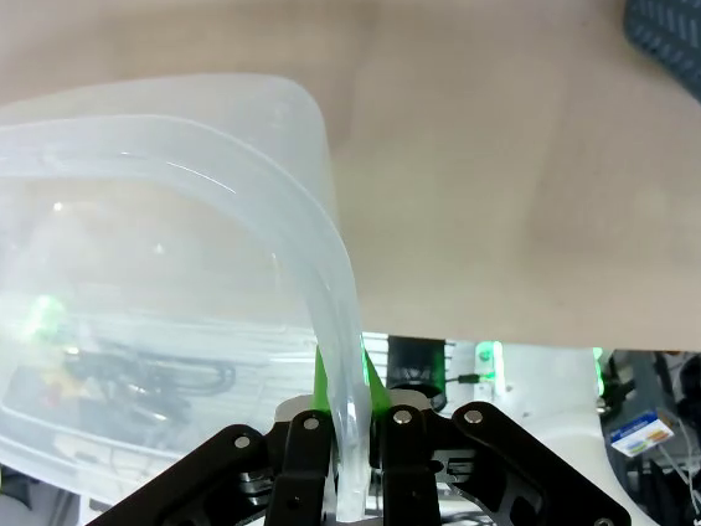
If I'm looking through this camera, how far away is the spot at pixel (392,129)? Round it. Roughly 27 cm.
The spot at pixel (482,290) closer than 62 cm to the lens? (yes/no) Yes.
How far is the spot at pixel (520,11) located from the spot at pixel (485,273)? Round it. Roughly 19 cm.
